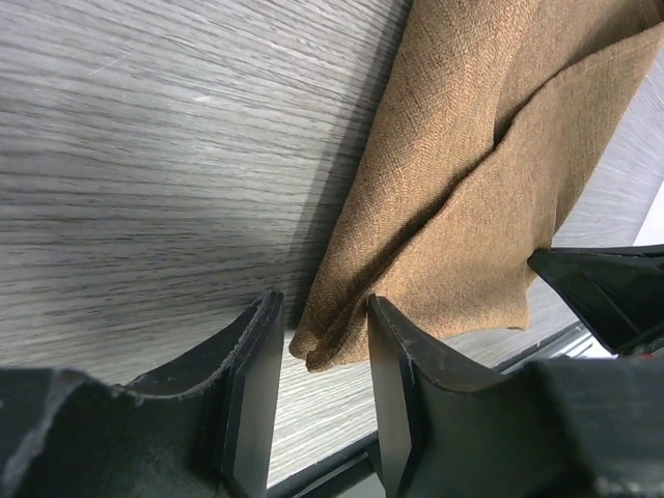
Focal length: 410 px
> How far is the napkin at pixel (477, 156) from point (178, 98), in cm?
about 14.2 cm
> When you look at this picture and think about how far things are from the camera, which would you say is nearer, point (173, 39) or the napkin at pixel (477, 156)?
point (173, 39)
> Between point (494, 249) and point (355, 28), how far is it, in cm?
about 15.9 cm
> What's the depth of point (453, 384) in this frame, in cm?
about 6.5 cm
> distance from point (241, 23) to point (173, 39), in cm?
about 1.9 cm
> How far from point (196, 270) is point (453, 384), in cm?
about 8.8 cm
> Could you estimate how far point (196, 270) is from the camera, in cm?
about 12.6 cm
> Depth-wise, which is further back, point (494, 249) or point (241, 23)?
point (494, 249)
